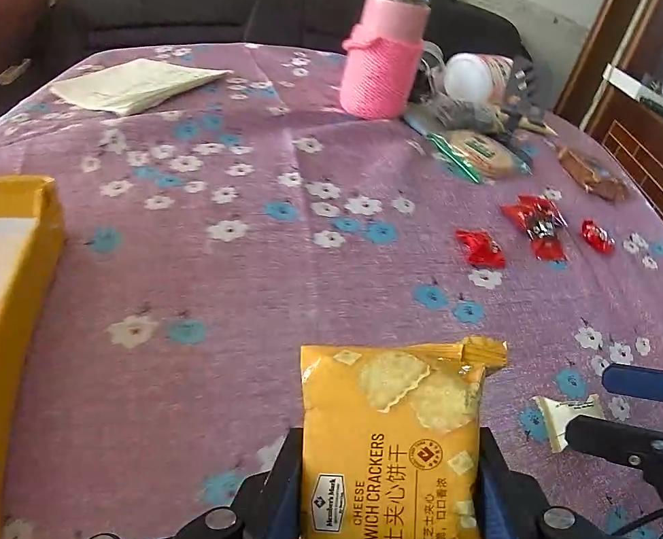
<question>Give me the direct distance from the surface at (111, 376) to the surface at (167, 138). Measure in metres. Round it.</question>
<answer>Somewhere around 0.24 metres.</answer>
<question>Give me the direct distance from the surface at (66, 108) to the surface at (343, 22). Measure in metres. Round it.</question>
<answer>Somewhere around 1.16 metres.</answer>
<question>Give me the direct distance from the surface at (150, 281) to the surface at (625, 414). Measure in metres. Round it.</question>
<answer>Somewhere around 0.32 metres.</answer>
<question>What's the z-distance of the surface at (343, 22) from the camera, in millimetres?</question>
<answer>Close to 1289 millimetres.</answer>
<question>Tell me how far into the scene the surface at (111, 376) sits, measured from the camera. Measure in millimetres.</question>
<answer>The depth is 187 millimetres.</answer>
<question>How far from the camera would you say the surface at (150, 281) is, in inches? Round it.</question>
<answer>Maybe 9 inches.</answer>
